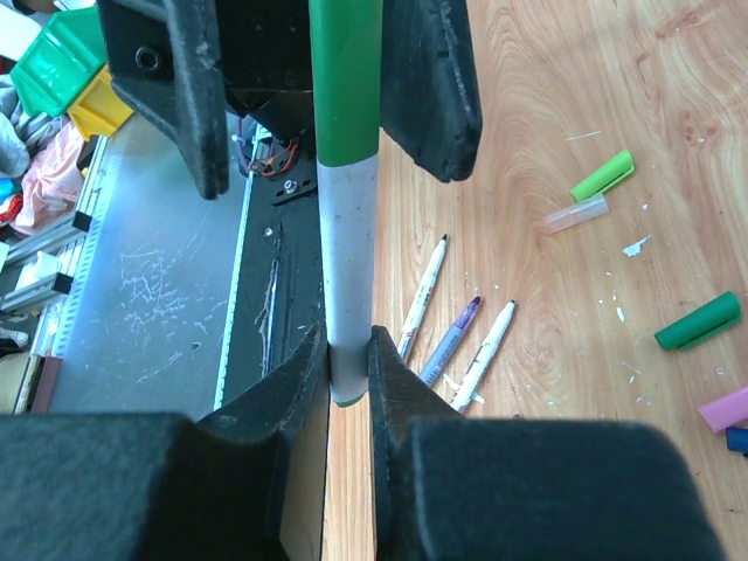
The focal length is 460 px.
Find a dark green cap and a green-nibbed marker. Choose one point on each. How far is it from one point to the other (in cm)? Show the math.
Dark green cap: at (715, 316), depth ≈ 23.1 cm
Green-nibbed marker: at (346, 26), depth ≈ 7.2 cm
Gap across the image ≈ 19.1 cm
Depth gap = 23.1 - 7.2 = 15.9 cm
Straight-line distance = sqrt(gap across the image^2 + depth gap^2) = sqrt(19.1^2 + 15.9^2) = 24.9 cm
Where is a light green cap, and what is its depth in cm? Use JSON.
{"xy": [620, 168], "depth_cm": 28.7}
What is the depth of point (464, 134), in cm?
8.4
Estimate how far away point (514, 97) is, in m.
0.36
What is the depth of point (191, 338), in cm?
48.0
